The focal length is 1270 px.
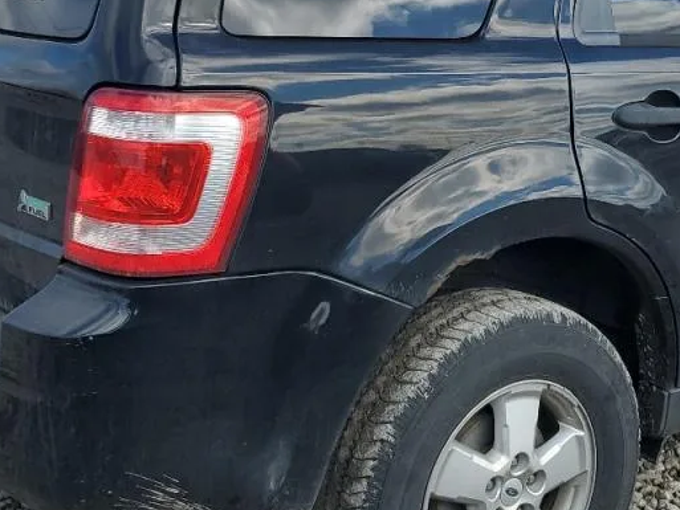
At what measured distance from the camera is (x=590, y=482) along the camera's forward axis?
2828 mm

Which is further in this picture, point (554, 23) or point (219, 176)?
point (554, 23)

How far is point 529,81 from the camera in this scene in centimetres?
264

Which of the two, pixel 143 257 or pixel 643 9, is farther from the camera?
pixel 643 9

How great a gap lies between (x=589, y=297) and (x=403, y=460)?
2.46 feet

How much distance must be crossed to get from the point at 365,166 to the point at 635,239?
716 mm

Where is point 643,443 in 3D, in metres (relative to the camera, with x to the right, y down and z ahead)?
(0.76, 0.47, 3.17)

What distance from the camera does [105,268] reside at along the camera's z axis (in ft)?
7.70

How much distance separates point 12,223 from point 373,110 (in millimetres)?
737

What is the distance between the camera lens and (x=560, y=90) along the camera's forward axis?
2679mm

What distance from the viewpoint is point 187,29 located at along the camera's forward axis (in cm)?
233

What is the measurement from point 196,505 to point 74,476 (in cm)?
23

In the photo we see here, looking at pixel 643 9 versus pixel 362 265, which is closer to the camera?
pixel 362 265

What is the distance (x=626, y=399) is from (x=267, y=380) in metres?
0.89

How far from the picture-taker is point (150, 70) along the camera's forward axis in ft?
7.51

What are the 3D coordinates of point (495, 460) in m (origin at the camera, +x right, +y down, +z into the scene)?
(0.33, 0.43, 2.68)

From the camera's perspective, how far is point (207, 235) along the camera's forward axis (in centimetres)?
231

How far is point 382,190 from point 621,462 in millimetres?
922

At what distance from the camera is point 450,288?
9.12 feet

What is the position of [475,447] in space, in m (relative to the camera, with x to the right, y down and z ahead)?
(0.29, 0.41, 2.72)

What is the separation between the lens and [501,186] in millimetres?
2563
